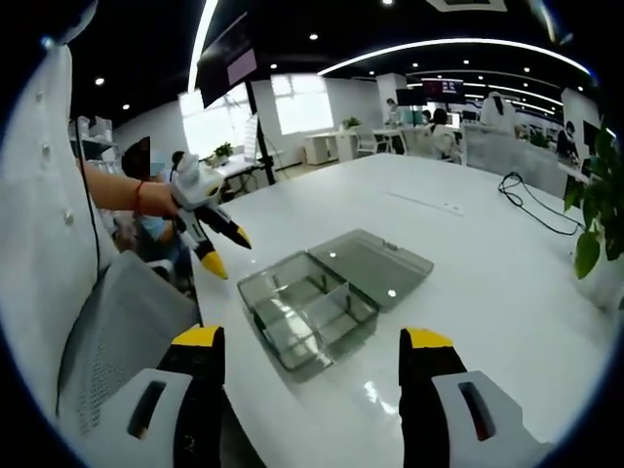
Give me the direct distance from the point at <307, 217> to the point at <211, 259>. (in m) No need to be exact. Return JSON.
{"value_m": 0.3}
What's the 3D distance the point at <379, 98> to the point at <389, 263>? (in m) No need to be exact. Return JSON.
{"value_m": 7.3}
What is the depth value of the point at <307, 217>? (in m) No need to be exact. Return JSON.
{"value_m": 0.5}
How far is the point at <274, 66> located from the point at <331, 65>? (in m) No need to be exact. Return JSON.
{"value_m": 1.5}
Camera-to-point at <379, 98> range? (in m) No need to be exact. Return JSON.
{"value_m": 5.5}
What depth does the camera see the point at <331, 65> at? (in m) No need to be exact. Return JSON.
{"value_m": 4.1}
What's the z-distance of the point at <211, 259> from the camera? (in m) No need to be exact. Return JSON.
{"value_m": 0.3}
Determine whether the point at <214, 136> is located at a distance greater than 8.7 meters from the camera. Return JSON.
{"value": false}
